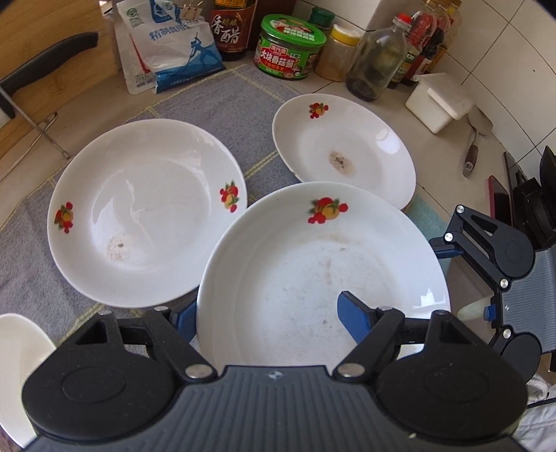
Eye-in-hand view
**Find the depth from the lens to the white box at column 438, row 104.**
363 mm.

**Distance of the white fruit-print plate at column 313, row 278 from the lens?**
169 mm.

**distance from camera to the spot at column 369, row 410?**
45 mm.

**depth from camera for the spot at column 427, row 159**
371 mm.

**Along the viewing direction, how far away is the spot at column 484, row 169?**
442 mm.

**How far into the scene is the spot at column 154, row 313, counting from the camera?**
89 mm.

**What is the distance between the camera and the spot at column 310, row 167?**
282 mm.

